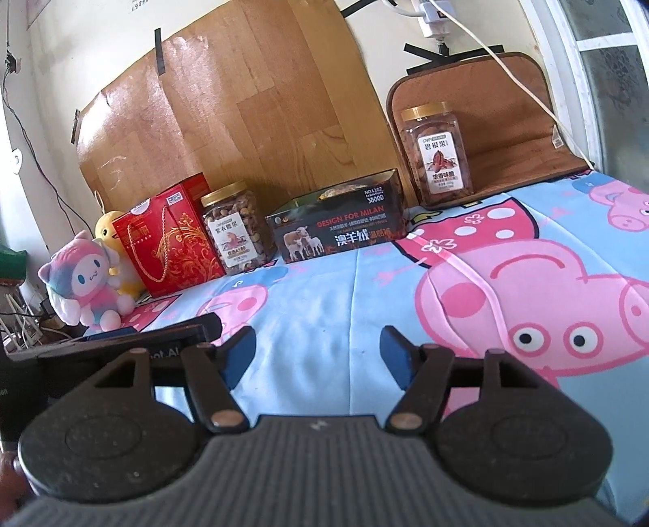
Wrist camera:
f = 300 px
1. Any idea how far the box @ x=338, y=230 is from the spot at pixel x=188, y=312? Roughly is fine.
It's about 26 centimetres.
2. Any idea how far the spot at pixel x=151, y=206 is from the spot at pixel x=151, y=435? Roughly is fine.
It's about 55 centimetres.
3. Any idea how far the spot at pixel x=219, y=114 is from the spot at pixel x=429, y=33? Roughly is fine.
It's about 44 centimetres.
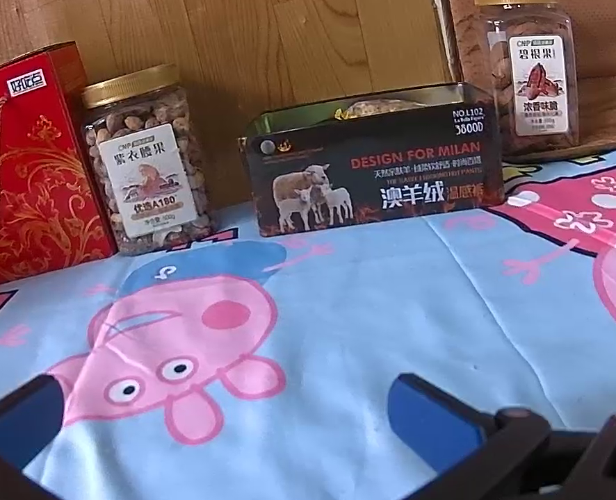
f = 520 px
4. Any idea how far the Peppa Pig cloth @ x=359, y=310 is from the open black box @ x=373, y=162? Roughly is fine.
It's about 13 centimetres.
5. Any idea how far the gold lid @ x=132, y=86 is from the square pecan jar @ x=533, y=72? Roughly is fine.
It's about 36 centimetres.
6. Any idea how far the spot at pixel x=190, y=294 is from the spot at pixel x=436, y=414? Roughly is fine.
It's about 25 centimetres.
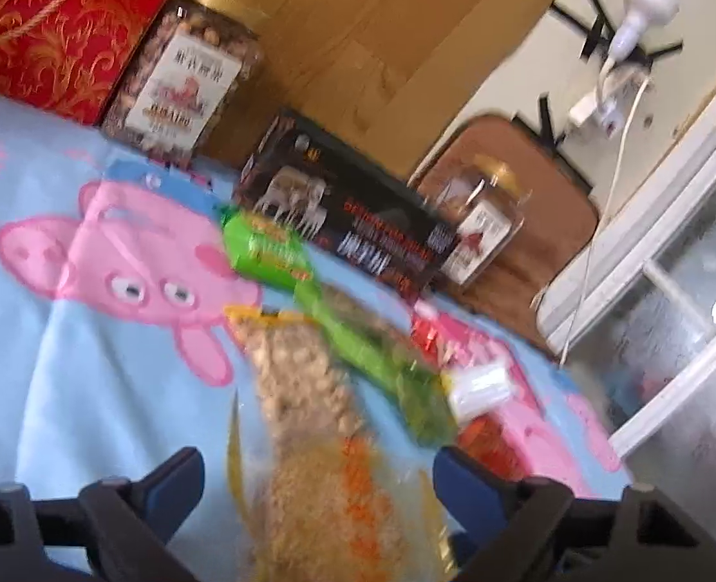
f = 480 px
7. Any idea how far the black box @ x=351, y=203 is from the red gift bag @ x=55, y=9? Roughly is fine.
It's about 30 centimetres.
8. Any idea how far the spot at pixel x=174, y=136 is from the spot at pixel x=614, y=68? Roughly is fine.
It's about 59 centimetres.
9. Any idea how far the spot at pixel x=642, y=436 is from the spot at pixel x=342, y=177? Roughly is fine.
It's about 61 centimetres.
